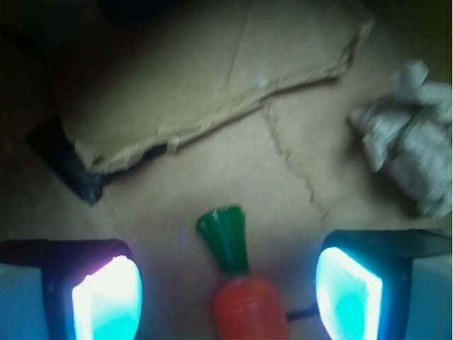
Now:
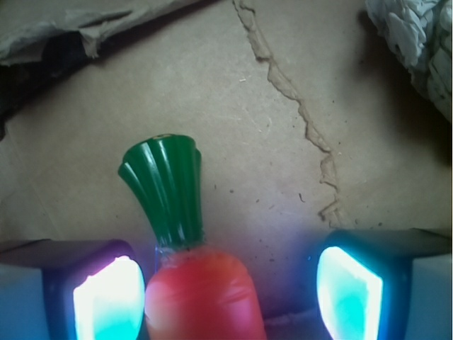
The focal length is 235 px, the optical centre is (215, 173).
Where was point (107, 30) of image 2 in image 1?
[184, 139]
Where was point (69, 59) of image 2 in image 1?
[154, 150]
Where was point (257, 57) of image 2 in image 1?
[279, 150]
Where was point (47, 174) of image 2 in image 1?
[137, 224]
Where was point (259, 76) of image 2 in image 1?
[280, 163]
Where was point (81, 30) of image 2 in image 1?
[168, 139]
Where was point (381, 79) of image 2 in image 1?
[361, 162]
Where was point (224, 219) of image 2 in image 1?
[258, 255]
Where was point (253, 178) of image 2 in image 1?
[276, 228]
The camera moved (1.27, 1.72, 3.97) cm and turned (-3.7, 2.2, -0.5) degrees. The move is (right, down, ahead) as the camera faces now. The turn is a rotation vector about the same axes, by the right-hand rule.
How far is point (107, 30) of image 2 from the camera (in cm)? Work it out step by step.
Match in image 1: (184, 139)
Lens distortion: too large to triangulate
Depth by eye ≈ 6.2 cm
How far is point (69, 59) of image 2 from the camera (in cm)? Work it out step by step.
Match in image 1: (154, 150)
Lens distortion: too large to triangulate
Depth by eye ≈ 7.0 cm
